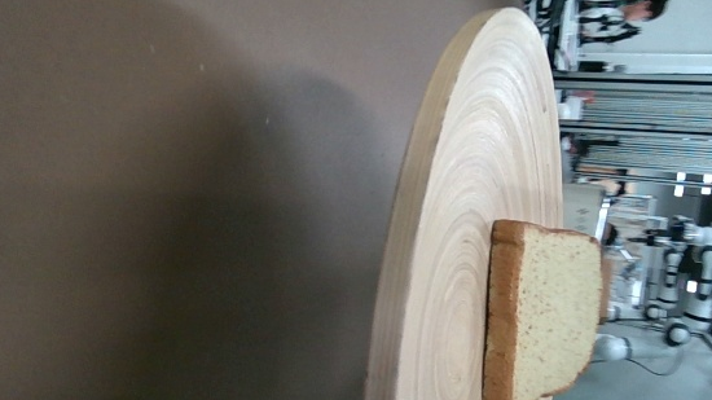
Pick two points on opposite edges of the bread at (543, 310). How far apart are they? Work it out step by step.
Real size ≈ 7.9 cm
Endpoints: (538, 399), (548, 229)
Size in pixels = √((548 - 538)² + (399 - 229)²) = 170 px
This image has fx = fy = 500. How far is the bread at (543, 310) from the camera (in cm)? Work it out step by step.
Distance from the camera = focal length · real size / size in pixels = 500 · 7.9 / 170 = 23.2 cm
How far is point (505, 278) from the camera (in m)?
0.211
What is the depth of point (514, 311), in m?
0.210
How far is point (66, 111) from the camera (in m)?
0.150
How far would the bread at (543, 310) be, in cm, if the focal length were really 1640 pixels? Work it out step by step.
Distance from the camera = focal length · real size / size in pixels = 1640 · 7.9 / 170 = 76.2 cm
